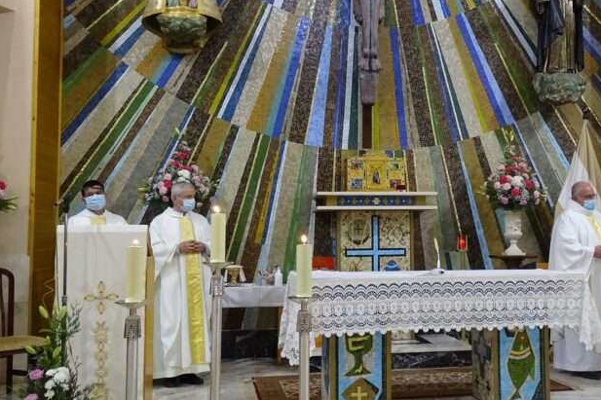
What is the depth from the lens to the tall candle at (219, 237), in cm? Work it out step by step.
Edge pixels: (218, 205), (218, 263)
Actual span across the line of sight ≈ 26.2 cm
Apparent span = 263 − 205 = 58 px
Focal length ≈ 790 px
Depth = focal length × actual span / apparent span = 790 × 26.2 / 58 = 356.9 cm
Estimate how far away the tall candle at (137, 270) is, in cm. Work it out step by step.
Edge pixels: (137, 239), (134, 301)
Actual span across the line of sight ≈ 24.9 cm
Apparent span = √((137 − 134)² + (301 − 239)²) = 62 px
Depth = focal length × actual span / apparent span = 790 × 24.9 / 62 = 317.3 cm
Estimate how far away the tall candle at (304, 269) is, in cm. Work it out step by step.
Edge pixels: (304, 234), (302, 297)
Actual span across the line of sight ≈ 28.4 cm
Apparent span = √((304 − 302)² + (297 − 234)²) = 63 px
Depth = focal length × actual span / apparent span = 790 × 28.4 / 63 = 356.1 cm
